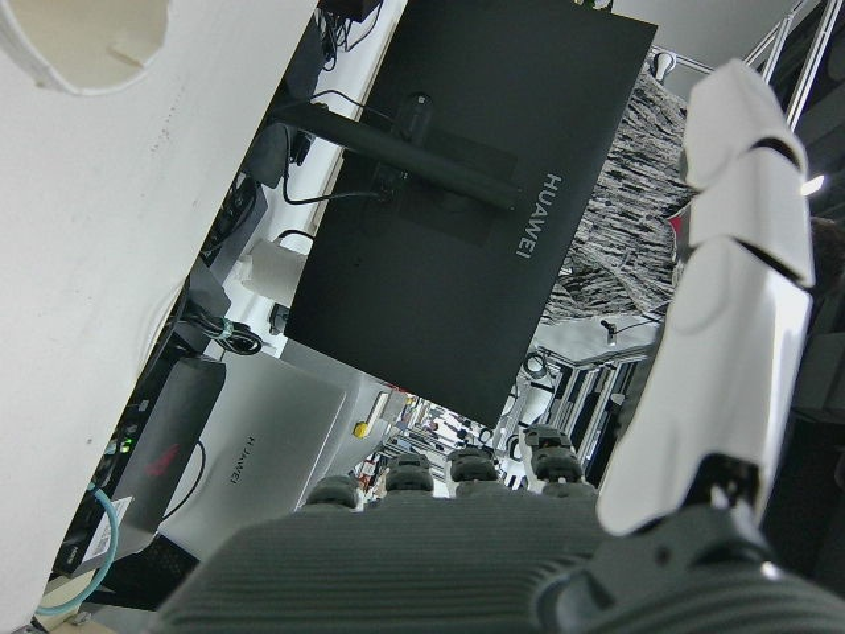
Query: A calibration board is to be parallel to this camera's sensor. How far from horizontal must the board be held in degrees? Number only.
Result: 84
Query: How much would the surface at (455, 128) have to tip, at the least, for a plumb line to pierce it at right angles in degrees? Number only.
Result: 82
